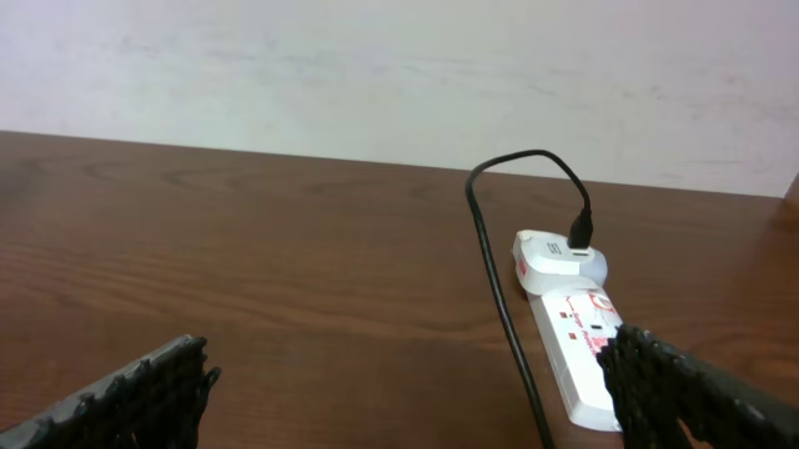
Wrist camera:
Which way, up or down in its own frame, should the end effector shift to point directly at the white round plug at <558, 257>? down
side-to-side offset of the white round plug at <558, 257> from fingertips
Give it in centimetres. 13 centimetres right
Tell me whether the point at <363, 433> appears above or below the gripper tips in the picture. below
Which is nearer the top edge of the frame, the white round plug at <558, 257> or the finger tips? the white round plug at <558, 257>
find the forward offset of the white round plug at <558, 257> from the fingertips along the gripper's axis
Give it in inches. 9 inches
